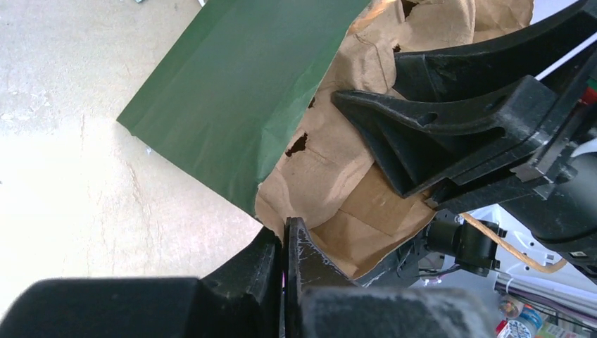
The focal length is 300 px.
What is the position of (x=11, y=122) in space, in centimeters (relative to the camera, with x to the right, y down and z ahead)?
(-25.1, -4.3, 25.7)

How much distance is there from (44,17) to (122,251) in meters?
0.226

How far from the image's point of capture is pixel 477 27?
22.9 centimetres

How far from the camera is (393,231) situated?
0.603 ft

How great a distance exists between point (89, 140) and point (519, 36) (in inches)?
13.46

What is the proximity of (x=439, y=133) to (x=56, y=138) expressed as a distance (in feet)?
1.051

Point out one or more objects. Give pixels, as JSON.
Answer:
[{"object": "green wall", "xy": [233, 91]}]

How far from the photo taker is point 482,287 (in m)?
0.744

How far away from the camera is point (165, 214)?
332 mm

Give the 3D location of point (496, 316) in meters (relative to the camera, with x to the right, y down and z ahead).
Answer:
(0.519, 0.387, 0.802)

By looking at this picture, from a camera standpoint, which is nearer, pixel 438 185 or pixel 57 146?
pixel 438 185

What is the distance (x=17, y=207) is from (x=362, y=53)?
31.5 centimetres

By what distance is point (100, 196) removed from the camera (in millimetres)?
297

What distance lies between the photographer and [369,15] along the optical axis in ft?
0.568

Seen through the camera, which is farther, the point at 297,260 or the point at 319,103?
the point at 319,103

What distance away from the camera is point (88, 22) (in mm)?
281

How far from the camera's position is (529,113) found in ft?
0.315

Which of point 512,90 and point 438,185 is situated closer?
point 512,90
